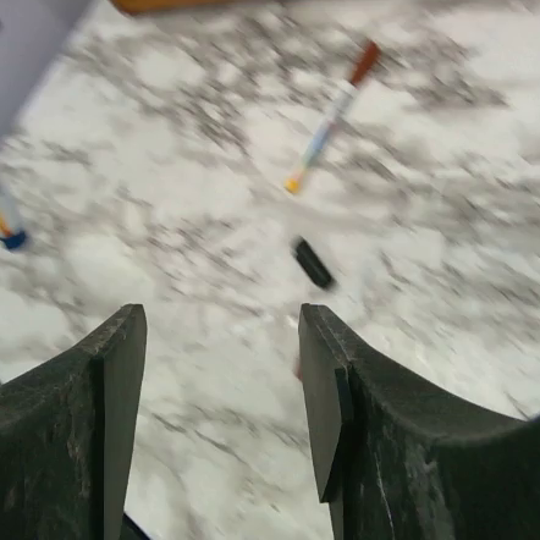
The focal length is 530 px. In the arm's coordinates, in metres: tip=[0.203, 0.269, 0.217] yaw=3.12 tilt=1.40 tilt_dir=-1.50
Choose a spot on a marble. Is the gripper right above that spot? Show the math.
Marble: at (221, 332)
Where the gripper would land: (399, 428)
Error right in the image ≈ -0.121 m
Error up in the image ≈ 0.080 m
Image right, in the arm's axes = (cos(yaw), sin(yaw)) = (cos(3.12), sin(3.12)) = (-1.000, 0.022)
Image up, in the arm's axes = (-sin(yaw), cos(yaw)) = (-0.022, -1.000)
Move = error right × image right + error up × image up = -0.121 × (-1.000, 0.022) + 0.080 × (-0.022, -1.000) = (0.119, -0.083) m
New position = tip + move = (0.203, 0.269) + (0.119, -0.083) = (0.322, 0.186) m
Distance to move = √(0.119² + (-0.083)²) = 0.145 m
Lined up (within 0.02 m)? 0.145 ≥ 0.02, so no
